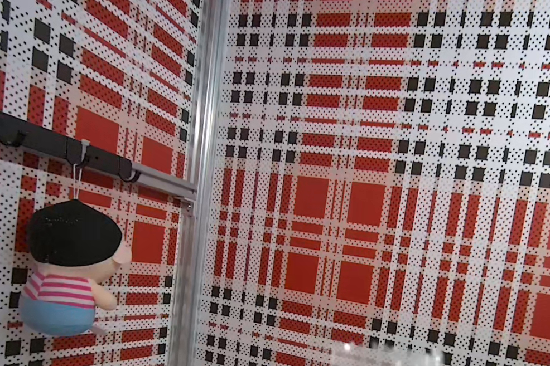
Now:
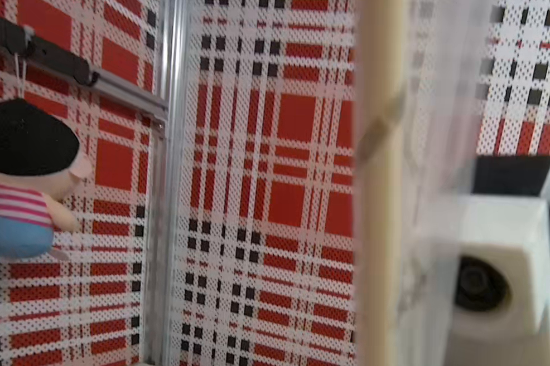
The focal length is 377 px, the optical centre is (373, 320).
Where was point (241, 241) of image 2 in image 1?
[259, 306]
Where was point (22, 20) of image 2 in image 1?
[79, 133]
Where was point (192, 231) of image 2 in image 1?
[214, 297]
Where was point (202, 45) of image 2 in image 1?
[228, 135]
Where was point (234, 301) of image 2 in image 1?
[252, 362]
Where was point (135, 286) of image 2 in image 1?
[161, 349]
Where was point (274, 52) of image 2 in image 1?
[292, 141]
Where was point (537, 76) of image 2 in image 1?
[527, 160]
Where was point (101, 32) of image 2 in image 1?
[142, 133]
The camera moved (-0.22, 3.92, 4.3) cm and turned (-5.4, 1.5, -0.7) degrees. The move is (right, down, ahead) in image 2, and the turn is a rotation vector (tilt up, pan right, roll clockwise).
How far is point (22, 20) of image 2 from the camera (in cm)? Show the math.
Same point in image 1: (79, 133)
Lens distortion: small, but non-square pixels can throw off triangulation
Depth by eye ≈ 47.6 cm
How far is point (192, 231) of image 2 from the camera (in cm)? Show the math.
Same point in image 1: (214, 297)
Lens distortion: small, but non-square pixels can throw off triangulation
Depth by eye ≈ 74.5 cm
